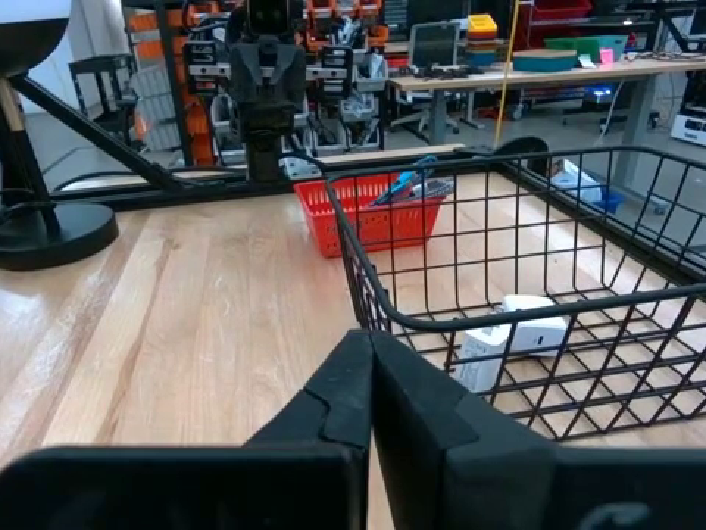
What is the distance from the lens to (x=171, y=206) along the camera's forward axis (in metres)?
0.696

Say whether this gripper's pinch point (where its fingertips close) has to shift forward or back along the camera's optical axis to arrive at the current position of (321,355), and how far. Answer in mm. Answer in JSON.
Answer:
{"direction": "forward", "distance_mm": 269}

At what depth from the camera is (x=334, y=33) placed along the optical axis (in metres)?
2.183

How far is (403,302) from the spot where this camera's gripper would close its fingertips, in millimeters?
339

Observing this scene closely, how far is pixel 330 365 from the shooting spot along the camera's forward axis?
8.5 cm

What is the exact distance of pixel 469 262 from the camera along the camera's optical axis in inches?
18.37

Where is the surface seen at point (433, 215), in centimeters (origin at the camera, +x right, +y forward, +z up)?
(8.6, 52.6, 5.4)

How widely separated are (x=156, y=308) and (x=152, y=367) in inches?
3.62

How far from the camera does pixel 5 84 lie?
486 millimetres

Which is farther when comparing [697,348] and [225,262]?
[225,262]

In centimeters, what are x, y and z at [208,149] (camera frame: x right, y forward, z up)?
(-83.7, 267.9, 66.5)

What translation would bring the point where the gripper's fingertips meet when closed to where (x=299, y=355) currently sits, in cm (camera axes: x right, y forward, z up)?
(-4.6, 26.9, -5.4)

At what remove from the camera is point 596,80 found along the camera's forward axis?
2458mm

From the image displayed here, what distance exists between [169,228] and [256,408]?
375 mm

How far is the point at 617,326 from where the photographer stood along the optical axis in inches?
15.92

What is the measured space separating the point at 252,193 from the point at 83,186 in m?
0.296

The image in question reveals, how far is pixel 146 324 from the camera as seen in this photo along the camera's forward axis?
0.421 m

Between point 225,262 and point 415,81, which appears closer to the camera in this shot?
point 225,262

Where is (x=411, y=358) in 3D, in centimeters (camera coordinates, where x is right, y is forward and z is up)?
(1.1, 8.9, -1.7)

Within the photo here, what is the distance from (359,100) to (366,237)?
6.244 ft

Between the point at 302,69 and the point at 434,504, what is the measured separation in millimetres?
509

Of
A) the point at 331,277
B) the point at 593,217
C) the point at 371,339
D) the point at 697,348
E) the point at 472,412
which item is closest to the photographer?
the point at 472,412

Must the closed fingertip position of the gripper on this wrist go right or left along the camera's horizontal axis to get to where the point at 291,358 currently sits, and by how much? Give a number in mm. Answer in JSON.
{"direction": "left", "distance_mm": 52}

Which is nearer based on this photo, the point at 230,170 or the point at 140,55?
the point at 230,170

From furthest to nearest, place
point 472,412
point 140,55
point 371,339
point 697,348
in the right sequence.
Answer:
1. point 140,55
2. point 697,348
3. point 371,339
4. point 472,412

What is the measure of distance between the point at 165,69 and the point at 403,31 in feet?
7.869

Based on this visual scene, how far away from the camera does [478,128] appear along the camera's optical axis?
3.627 meters
